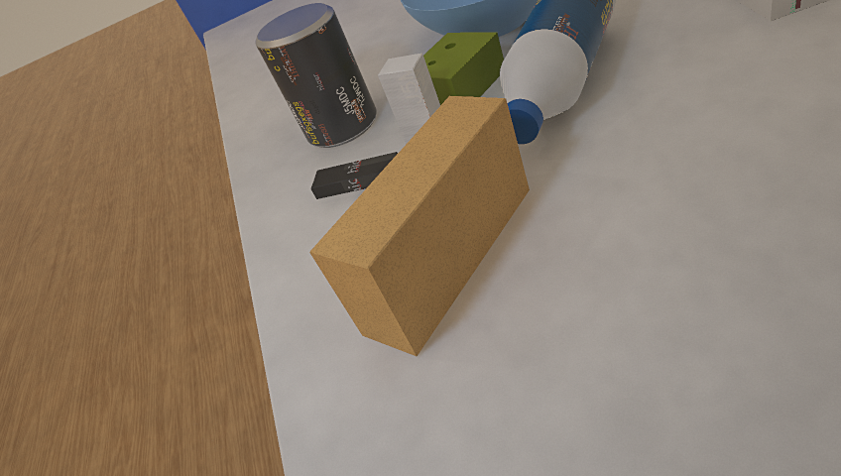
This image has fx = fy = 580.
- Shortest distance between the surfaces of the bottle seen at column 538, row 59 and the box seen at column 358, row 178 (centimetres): 9
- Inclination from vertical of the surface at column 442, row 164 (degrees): 89
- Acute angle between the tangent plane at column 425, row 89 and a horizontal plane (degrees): 89
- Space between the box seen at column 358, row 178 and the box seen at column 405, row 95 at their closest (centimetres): 2
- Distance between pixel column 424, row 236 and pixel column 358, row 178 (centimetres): 17
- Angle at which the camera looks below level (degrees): 39
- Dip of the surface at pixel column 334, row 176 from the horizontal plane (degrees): 0
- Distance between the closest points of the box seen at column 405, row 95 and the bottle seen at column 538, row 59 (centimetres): 6
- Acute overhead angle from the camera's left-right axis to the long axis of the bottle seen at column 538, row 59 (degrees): 66
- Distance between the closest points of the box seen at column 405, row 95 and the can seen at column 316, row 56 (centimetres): 5
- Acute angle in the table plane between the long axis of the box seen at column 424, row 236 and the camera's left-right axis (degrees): 56
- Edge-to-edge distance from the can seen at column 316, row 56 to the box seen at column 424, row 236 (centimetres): 16
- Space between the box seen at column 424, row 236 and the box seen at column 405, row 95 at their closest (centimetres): 7
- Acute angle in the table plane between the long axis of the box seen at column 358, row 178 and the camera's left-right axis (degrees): 5
